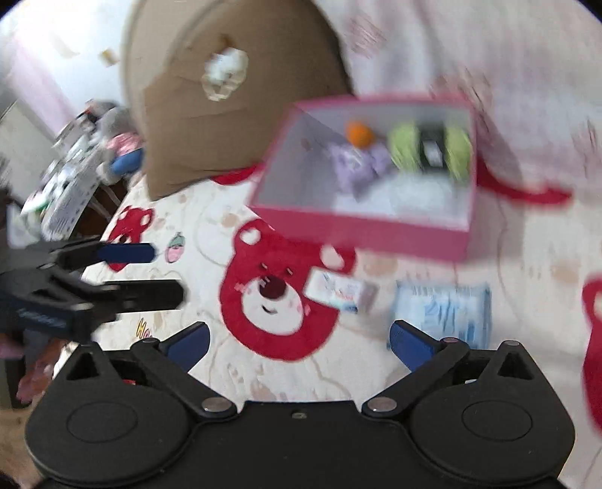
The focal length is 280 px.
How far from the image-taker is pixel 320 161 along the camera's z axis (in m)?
0.495

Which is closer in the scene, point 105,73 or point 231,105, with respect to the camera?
point 231,105

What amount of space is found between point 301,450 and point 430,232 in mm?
264

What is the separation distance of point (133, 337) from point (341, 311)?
471 mm

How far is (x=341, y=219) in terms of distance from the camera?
313 millimetres

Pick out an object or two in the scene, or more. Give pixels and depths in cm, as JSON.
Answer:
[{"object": "tissue pack", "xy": [340, 291], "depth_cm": 36.5}, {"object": "box", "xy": [361, 229], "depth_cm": 32.1}]

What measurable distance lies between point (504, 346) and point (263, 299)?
38.1 centimetres

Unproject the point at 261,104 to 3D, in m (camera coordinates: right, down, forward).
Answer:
(-0.069, -0.289, 0.461)

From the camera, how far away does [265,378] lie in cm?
36.9

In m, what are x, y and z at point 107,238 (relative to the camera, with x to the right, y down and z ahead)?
(-0.643, -0.074, 0.783)

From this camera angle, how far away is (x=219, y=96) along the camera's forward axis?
0.495 meters

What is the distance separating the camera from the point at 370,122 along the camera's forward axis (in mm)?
397

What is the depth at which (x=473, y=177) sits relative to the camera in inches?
9.73

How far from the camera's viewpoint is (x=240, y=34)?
1.238 ft

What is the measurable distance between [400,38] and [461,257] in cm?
31.1

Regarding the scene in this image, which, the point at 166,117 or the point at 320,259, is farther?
the point at 166,117

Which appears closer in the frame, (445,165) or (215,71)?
(445,165)

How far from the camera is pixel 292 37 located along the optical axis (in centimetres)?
35.7
